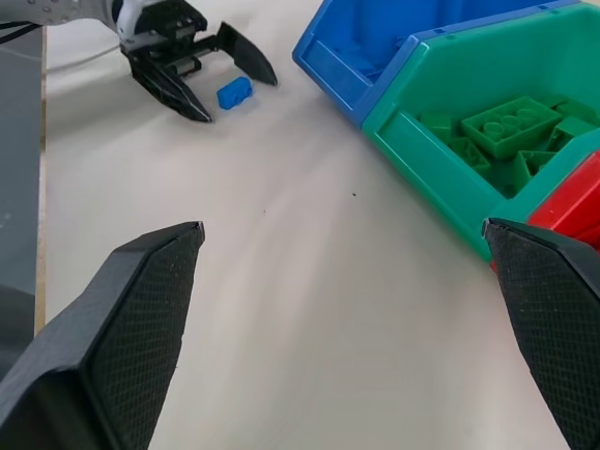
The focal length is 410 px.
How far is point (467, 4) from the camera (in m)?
0.359
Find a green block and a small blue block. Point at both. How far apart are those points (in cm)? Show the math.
Green block: at (555, 51), depth ~ 28.3 cm
Small blue block: at (231, 94), depth ~ 33.3 cm
Difference across the image ~ 23.7 cm
Depth difference = 33.3 - 28.3 = 5.0 cm
Distance = sqrt(difference across the image**2 + depth difference**2) = sqrt(23.7**2 + 5.0**2) = 24.2 cm
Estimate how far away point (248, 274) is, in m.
0.227
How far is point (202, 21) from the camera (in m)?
0.345
